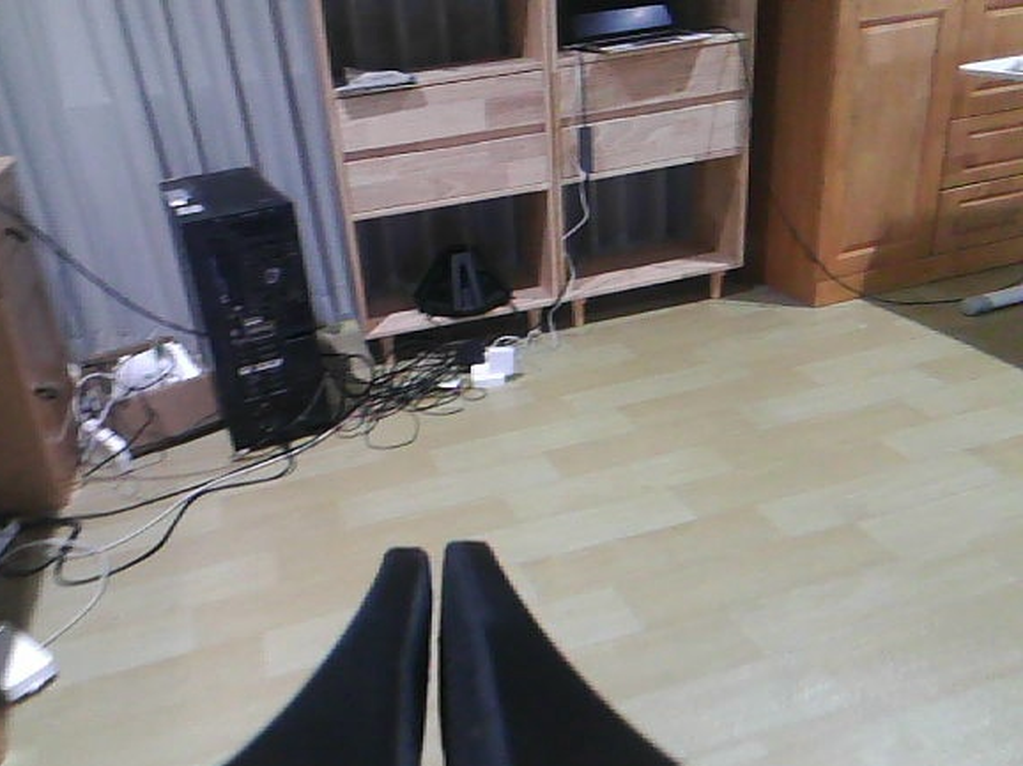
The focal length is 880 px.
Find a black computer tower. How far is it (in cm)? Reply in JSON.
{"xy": [246, 301], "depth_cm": 199.8}
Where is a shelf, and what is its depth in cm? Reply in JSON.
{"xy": [526, 160], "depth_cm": 235.4}
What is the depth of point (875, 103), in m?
2.363
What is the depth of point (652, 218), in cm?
293.8
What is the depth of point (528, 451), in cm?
200.3
